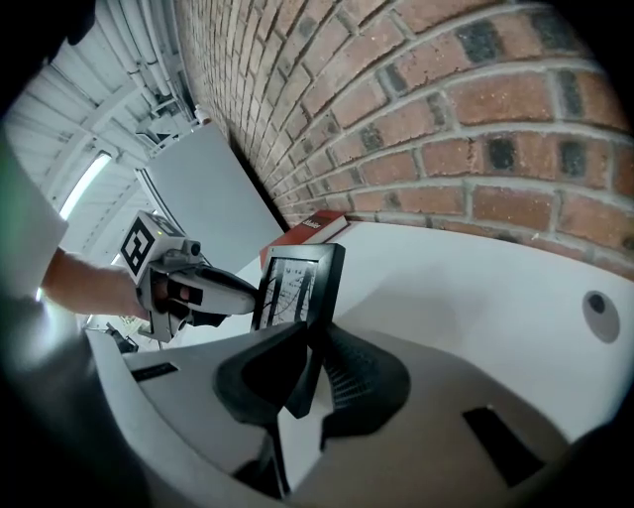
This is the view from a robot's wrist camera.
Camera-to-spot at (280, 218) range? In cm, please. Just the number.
106
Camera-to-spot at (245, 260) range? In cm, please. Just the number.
88
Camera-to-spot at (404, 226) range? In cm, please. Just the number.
26
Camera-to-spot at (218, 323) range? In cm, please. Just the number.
19
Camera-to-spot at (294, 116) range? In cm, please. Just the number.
29
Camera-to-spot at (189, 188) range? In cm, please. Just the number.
65
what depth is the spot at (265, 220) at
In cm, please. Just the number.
90
